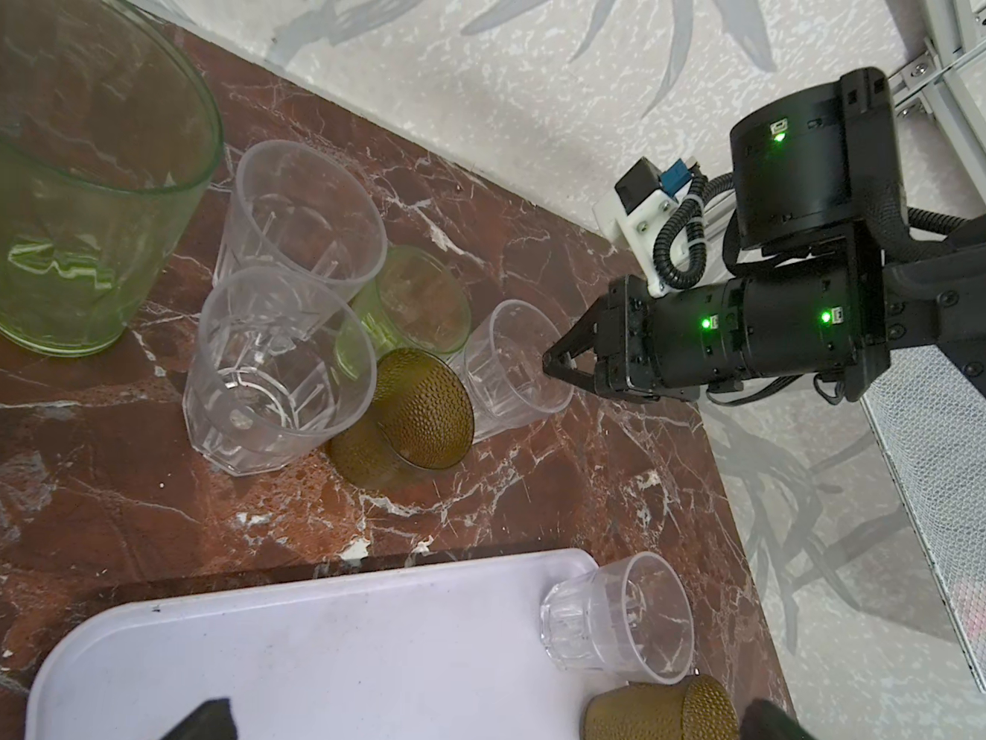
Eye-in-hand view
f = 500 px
Does hugging the right side of the frame give less or more clearance from the marble at <6, 498> than hugging the left side? Format: JSON
=> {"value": "more"}
In a per-half count of items, which half's total, right or left, does the marble at <6, 498> add to? Format: JSON
=> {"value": "left"}
